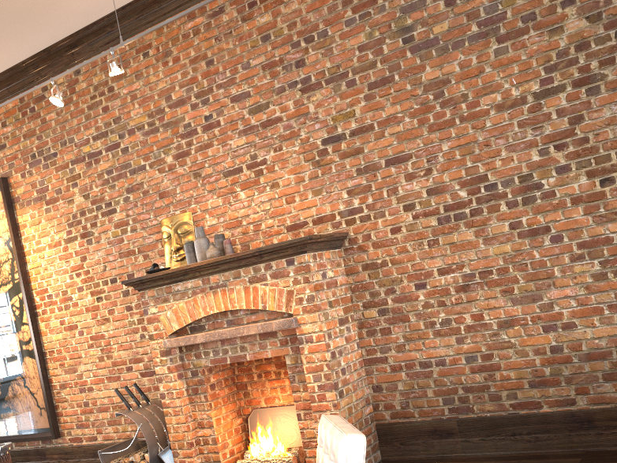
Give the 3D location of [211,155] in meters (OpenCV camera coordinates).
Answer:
(-0.89, -0.68, 6.45)

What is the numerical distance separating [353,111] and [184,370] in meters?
2.67

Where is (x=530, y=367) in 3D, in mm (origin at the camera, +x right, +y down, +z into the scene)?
(1614, 992, 5034)

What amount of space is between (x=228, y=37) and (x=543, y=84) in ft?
9.08

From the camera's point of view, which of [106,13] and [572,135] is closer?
[572,135]

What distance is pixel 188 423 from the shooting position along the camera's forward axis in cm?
606

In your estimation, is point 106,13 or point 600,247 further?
point 106,13

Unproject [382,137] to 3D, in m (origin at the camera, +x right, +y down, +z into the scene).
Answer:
(0.58, -0.73, 5.58)

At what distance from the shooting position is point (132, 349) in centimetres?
707

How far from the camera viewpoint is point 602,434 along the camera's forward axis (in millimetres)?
4780

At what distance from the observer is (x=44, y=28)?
6754 millimetres

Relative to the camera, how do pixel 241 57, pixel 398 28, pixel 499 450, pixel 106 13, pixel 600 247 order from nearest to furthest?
pixel 600 247
pixel 499 450
pixel 398 28
pixel 241 57
pixel 106 13

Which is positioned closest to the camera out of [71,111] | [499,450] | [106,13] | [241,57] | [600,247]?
[600,247]

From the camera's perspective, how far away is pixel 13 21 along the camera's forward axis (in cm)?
649

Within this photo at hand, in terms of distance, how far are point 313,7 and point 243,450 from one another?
3.89 meters

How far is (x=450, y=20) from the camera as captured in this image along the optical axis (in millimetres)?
5273

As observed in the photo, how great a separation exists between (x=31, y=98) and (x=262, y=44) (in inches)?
119

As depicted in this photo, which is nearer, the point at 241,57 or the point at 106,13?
the point at 241,57

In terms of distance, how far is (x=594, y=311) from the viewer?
4.81 meters

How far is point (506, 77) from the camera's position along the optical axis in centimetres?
508

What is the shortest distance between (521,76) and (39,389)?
6.03m

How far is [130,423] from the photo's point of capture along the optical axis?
7.14 meters

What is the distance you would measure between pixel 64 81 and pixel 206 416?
381 centimetres
